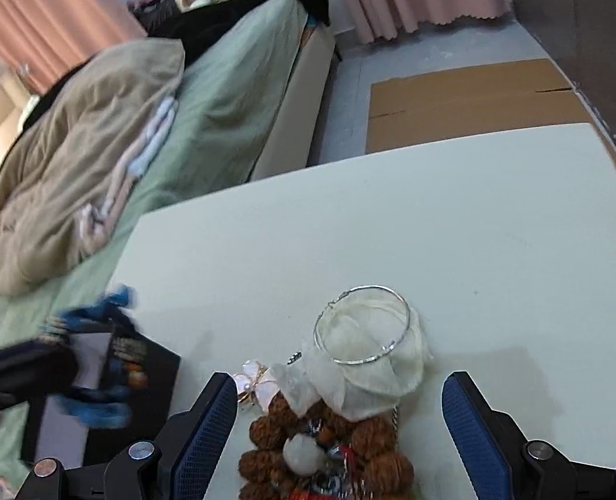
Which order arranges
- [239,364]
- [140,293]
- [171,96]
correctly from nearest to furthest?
[239,364] < [140,293] < [171,96]

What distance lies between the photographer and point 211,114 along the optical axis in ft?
1.839

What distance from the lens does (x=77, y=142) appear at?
20.78 inches

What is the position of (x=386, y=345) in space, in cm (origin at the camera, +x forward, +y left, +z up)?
(16.7, -3.8, -4.6)

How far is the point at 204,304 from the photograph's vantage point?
246 mm

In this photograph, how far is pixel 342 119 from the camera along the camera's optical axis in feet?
3.778

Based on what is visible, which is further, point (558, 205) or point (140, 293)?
point (140, 293)

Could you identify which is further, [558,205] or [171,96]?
[171,96]

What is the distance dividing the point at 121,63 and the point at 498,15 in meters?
1.418

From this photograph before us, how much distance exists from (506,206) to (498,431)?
0.146m

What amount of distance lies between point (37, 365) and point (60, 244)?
0.372 meters

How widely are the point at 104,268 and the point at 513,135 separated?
0.418m

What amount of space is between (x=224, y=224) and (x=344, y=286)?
0.132 meters

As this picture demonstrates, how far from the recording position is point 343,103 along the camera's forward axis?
121.2 cm

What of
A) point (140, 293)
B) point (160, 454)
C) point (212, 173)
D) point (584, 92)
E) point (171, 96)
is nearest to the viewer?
point (160, 454)

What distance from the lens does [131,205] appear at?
429mm

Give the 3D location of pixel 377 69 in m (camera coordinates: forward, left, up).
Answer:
(1.277, -0.259, 0.722)

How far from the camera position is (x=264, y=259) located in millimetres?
243

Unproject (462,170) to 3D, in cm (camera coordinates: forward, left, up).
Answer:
(21.1, -9.7, 5.3)

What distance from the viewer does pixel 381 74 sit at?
1.238m

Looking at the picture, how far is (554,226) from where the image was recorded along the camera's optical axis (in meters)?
0.159

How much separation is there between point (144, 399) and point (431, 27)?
1753mm

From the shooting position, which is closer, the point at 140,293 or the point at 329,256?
the point at 329,256
